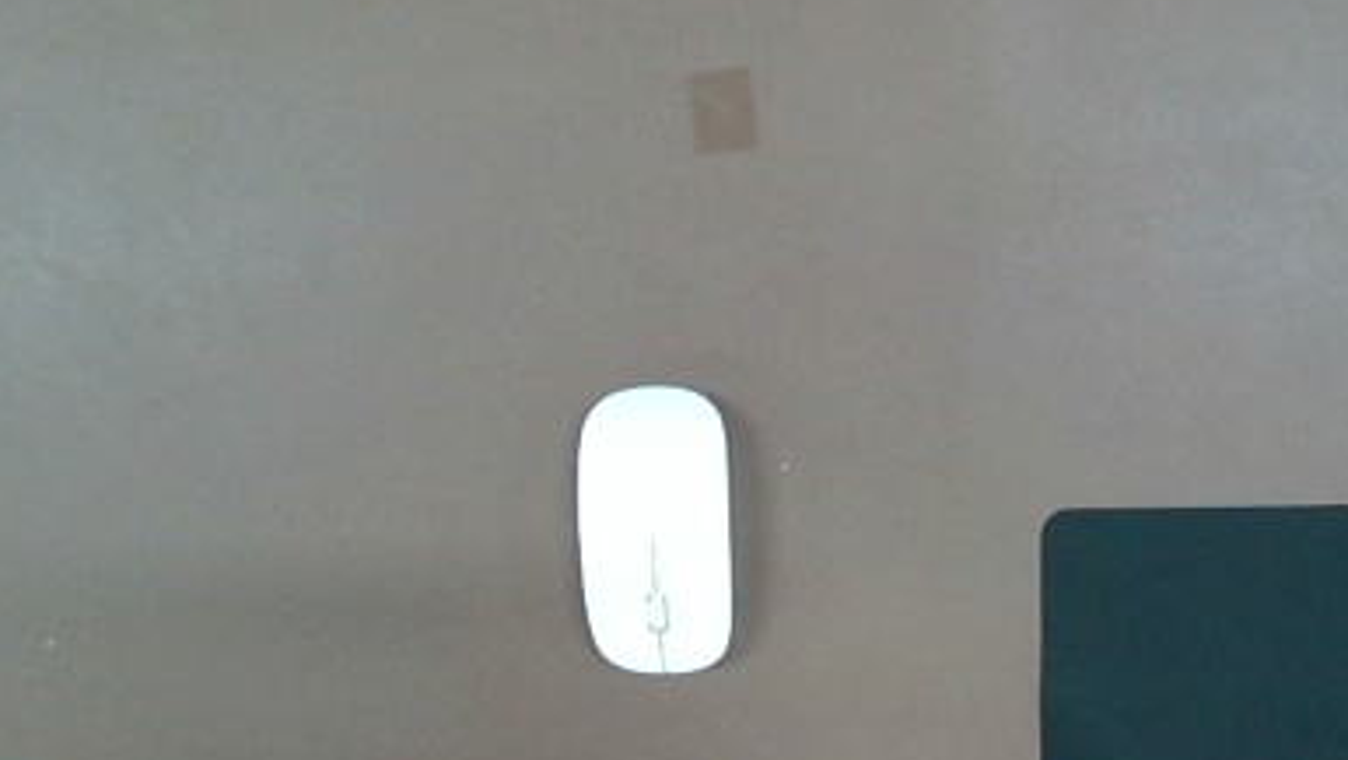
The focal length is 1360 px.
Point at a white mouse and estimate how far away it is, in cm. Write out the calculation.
Pixel: (656, 439)
Endpoints: (649, 386), (660, 673)
Span in the image = √((660 - 649)² + (673 - 386)²) = 287 px
Physical span ≈ 11.2 cm
Depth = focal length · physical span / span in the image = 1360 · 11.2 / 287 = 53.1 cm
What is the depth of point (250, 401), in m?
0.533
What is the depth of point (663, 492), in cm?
52.5
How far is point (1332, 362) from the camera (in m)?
0.524
